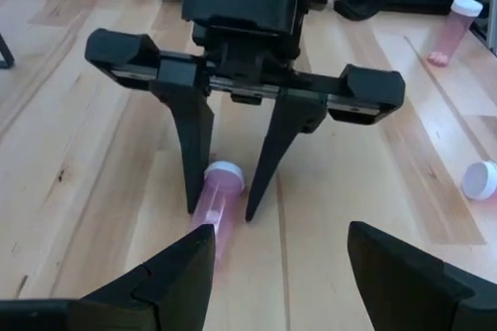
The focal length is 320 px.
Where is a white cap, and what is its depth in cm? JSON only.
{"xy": [480, 181], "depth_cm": 21.8}
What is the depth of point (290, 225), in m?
0.202
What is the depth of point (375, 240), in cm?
8.8
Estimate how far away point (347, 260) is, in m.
0.189
